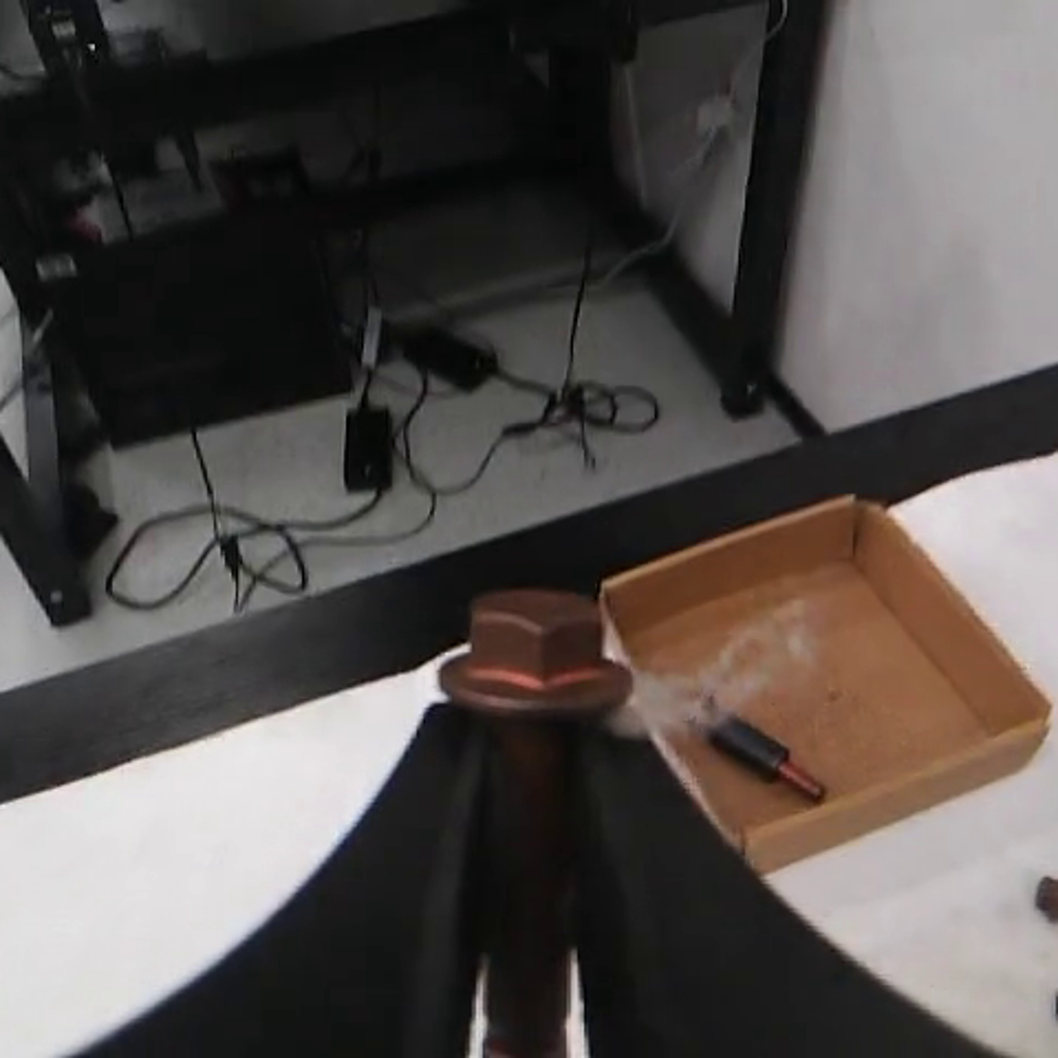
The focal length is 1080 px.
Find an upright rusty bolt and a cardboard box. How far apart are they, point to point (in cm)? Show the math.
Upright rusty bolt: at (534, 655), depth ≈ 10.8 cm
Cardboard box: at (904, 779), depth ≈ 47.2 cm
Gap in the image plane ≈ 20.1 cm
Depth gap = 47.2 − 10.8 = 36.4 cm
Straight-line distance = √(gap in the image plane² + depth gap²) = √(20.1² + 36.4²) = 41.6 cm
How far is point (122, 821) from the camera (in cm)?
53.0
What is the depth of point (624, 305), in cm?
200.5
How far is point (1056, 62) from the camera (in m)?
1.029
